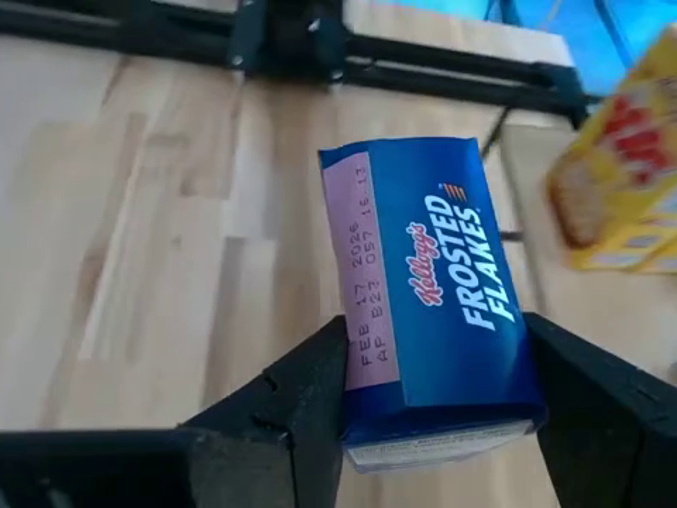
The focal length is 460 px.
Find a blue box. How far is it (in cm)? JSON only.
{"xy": [423, 318], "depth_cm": 9.0}
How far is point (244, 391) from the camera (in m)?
0.07
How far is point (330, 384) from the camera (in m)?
0.08
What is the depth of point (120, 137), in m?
0.43
